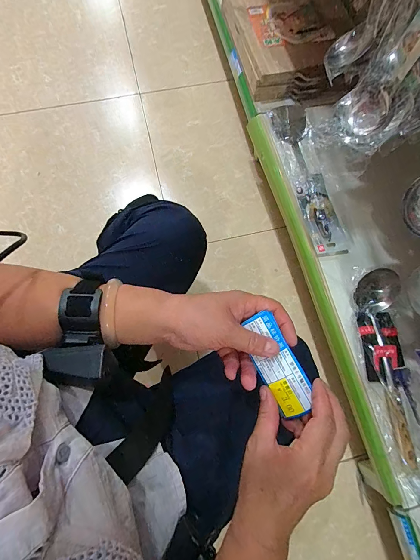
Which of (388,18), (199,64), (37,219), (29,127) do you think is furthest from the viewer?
(199,64)

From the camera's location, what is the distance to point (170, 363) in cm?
47.7

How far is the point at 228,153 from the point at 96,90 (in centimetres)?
51.2

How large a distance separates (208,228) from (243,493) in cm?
68.6

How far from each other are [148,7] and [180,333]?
138.3 cm

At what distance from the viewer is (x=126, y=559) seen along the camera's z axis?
184mm

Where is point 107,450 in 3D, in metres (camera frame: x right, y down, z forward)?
(-0.091, 0.152, 0.263)

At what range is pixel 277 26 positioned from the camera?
77.3 centimetres

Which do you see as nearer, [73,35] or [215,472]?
[215,472]

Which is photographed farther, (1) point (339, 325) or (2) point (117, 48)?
(2) point (117, 48)

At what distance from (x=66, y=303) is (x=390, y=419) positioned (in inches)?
22.54

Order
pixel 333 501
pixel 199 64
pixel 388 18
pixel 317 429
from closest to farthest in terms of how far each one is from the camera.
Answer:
1. pixel 317 429
2. pixel 388 18
3. pixel 333 501
4. pixel 199 64

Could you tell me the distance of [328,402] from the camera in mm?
254

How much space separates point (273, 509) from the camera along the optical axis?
230mm

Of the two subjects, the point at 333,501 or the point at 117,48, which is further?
the point at 117,48

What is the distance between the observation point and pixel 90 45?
1048mm

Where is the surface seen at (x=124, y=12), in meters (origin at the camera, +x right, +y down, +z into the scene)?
(-0.315, -0.986, 1.085)

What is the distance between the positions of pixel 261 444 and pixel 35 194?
92.0 cm

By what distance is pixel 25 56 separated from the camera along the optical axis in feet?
3.37

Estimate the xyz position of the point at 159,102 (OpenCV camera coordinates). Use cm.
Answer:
(-16.9, -59.9, 99.2)

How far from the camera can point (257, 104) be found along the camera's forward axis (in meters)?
0.80

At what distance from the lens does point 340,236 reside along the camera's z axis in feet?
2.10

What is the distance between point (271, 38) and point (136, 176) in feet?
1.66
